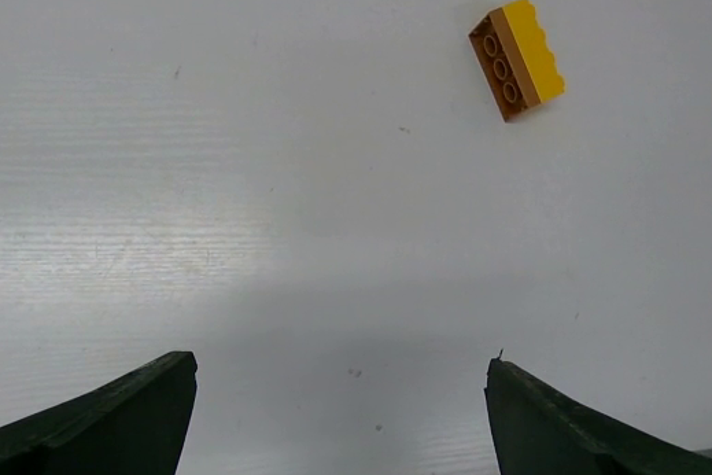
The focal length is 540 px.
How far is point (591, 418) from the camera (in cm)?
9.8
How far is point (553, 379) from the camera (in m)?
0.380
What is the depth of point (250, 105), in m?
0.329
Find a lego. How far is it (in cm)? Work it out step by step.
Position in the image: (516, 59)
Opposite edges: (496, 10), (536, 105)
Apparent size = sqrt((536 - 496)^2 + (105 - 10)^2) = 103 px
True size ≈ 6.2 cm
Depth = focal length * true size / apparent size = 540 * 6.2 / 103 = 32.5 cm
